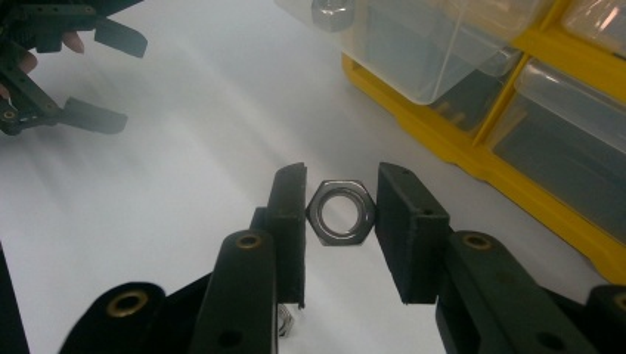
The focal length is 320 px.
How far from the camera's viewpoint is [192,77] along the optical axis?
1.098ft

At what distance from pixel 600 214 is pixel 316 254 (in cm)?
17.7

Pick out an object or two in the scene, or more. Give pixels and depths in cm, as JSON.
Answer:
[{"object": "steel hex nut", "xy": [341, 213], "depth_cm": 24.5}, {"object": "open drawer", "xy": [428, 50], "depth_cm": 12.4}]

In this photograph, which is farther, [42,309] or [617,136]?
[42,309]

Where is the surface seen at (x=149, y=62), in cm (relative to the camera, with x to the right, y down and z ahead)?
(-17.9, -12.6, 35.2)

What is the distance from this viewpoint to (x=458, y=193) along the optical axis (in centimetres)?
24.4

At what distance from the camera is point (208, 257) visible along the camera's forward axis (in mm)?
236

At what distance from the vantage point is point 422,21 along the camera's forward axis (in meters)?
0.120

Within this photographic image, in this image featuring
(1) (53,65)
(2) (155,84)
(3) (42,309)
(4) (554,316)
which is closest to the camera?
(4) (554,316)

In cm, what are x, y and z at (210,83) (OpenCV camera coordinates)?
(-10.5, -9.6, 32.9)

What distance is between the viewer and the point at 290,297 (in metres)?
0.078

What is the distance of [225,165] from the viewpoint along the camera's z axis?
10.88 inches

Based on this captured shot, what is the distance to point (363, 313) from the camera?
0.684 ft

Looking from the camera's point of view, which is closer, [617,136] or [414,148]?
[617,136]

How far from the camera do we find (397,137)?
0.276 meters

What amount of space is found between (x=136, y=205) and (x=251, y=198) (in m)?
0.096

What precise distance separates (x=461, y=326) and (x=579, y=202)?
7.39 inches

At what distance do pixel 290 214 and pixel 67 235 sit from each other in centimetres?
26.3
